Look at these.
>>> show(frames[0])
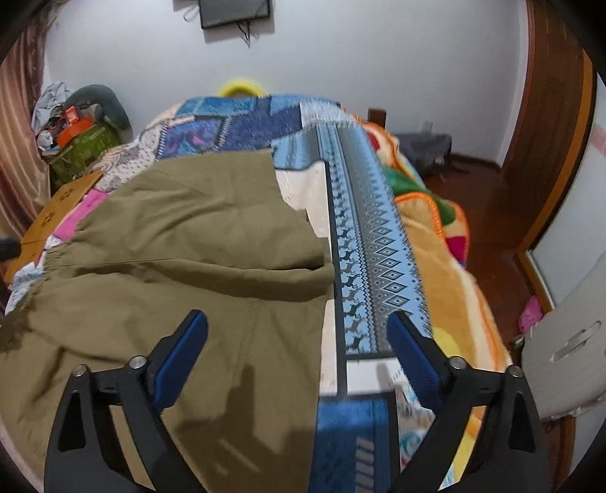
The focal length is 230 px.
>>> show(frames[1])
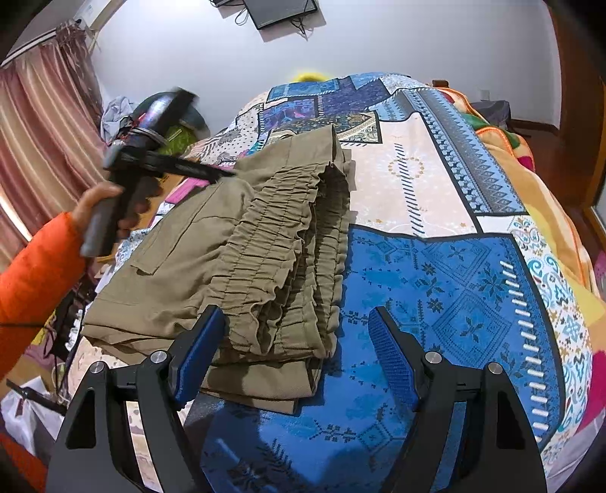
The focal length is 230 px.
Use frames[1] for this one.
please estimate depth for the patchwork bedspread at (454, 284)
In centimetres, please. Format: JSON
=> {"estimate_cm": 15.1}
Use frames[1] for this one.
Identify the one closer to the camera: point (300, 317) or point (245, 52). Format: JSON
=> {"estimate": "point (300, 317)"}
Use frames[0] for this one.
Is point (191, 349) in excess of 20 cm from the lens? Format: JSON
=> {"estimate": false}
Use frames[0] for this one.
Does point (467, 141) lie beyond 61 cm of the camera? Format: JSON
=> {"estimate": true}
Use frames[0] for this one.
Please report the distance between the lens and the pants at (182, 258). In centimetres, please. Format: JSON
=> {"estimate_cm": 18.6}
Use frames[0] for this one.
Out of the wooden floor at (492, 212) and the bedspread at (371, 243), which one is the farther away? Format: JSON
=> {"estimate": "wooden floor"}
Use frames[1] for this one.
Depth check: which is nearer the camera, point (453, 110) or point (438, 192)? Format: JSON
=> {"estimate": "point (438, 192)"}
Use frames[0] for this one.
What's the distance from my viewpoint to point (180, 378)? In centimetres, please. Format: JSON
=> {"estimate_cm": 7.3}
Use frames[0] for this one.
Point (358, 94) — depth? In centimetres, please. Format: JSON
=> {"estimate_cm": 117.0}
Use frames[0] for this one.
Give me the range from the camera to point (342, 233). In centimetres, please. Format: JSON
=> {"estimate_cm": 25.8}
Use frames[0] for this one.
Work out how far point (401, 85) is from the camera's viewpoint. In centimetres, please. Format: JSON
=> {"estimate_cm": 108.6}
